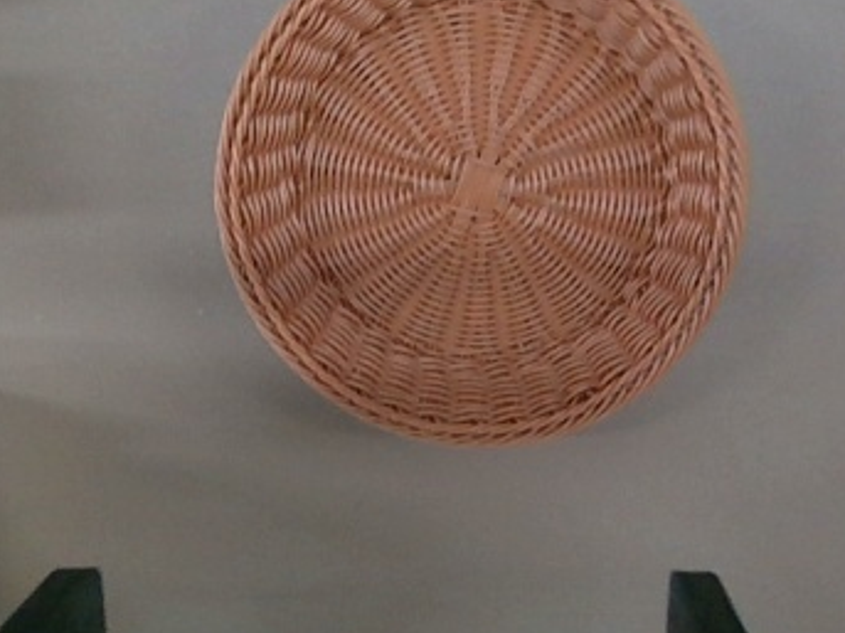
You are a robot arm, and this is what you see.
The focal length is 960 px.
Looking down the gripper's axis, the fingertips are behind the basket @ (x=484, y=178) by 41.7 cm.
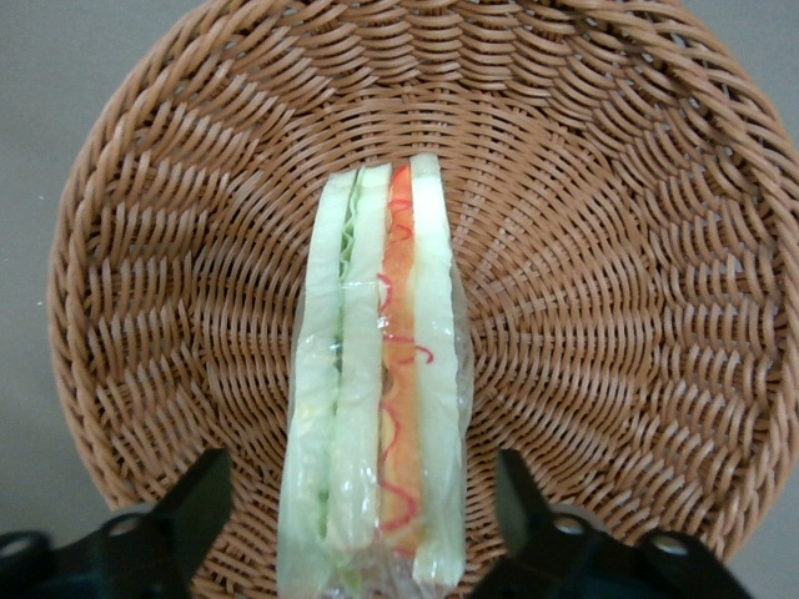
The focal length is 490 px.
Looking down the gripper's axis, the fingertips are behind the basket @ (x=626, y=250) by 6.0 cm.
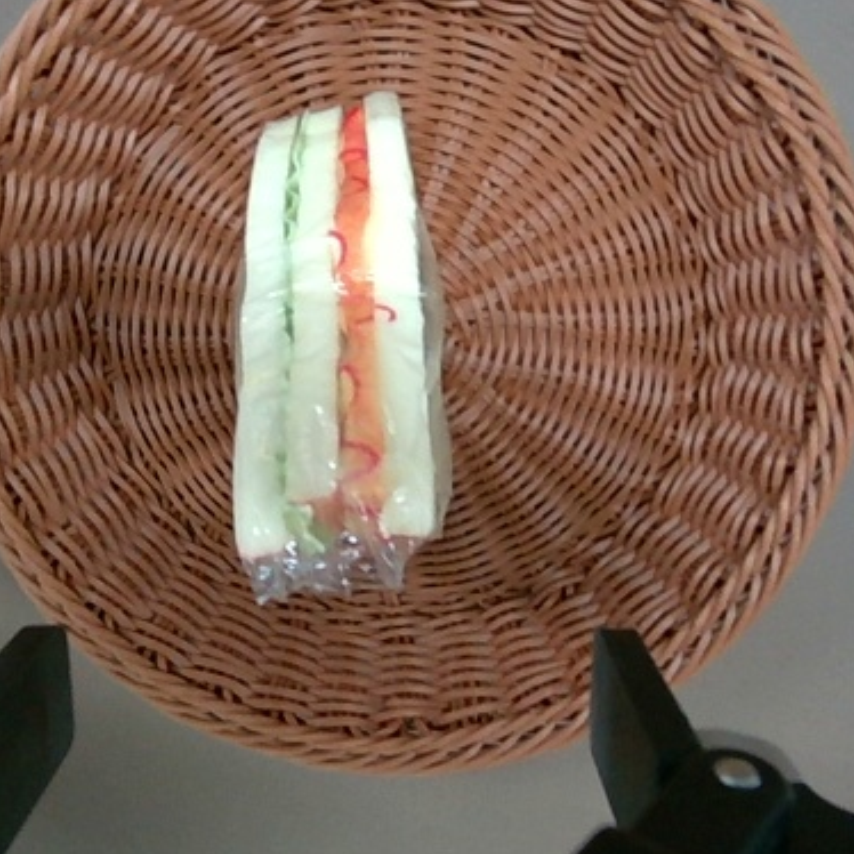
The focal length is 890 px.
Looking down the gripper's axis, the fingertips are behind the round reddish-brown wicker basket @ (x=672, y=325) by 15.3 cm.
